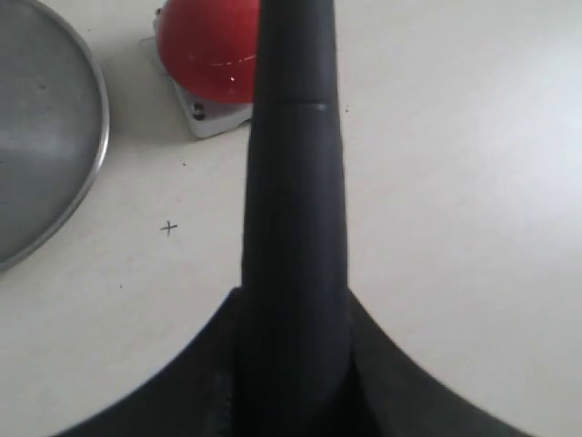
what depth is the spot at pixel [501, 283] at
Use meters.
0.302 m
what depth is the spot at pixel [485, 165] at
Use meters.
0.325 m
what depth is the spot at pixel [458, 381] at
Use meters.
0.280 m
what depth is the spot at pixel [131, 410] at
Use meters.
0.063 m
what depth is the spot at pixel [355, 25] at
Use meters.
0.342 m
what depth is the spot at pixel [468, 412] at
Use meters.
0.063 m
